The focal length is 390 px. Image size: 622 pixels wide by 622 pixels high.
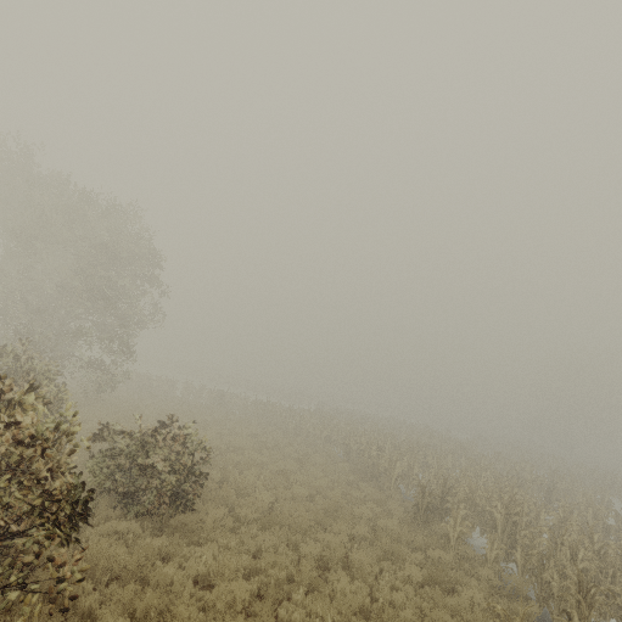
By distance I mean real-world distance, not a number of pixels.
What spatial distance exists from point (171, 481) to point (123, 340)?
12.9 metres

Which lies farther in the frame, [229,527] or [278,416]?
[278,416]

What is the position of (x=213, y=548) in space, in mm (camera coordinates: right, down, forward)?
(-2227, 5364, 8735)

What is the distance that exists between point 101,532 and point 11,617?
2990mm

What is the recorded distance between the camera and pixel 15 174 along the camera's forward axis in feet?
76.1

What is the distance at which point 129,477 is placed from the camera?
31.2 feet

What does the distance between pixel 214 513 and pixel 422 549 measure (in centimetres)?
613

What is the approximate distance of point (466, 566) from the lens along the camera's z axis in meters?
11.0

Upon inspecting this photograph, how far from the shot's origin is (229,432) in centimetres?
2219

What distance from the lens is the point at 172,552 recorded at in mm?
8295

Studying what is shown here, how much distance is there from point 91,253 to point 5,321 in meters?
6.35

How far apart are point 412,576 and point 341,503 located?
4390mm

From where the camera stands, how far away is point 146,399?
27.3 meters

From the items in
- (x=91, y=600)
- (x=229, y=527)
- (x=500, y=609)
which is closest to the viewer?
(x=91, y=600)

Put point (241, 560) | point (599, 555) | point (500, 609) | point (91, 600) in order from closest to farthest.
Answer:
point (91, 600)
point (500, 609)
point (241, 560)
point (599, 555)

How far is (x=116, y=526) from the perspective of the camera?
27.9 ft

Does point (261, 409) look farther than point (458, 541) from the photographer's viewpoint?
Yes

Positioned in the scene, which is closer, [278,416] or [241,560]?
[241,560]

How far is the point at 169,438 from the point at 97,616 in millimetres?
4267

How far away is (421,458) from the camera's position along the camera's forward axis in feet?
75.3
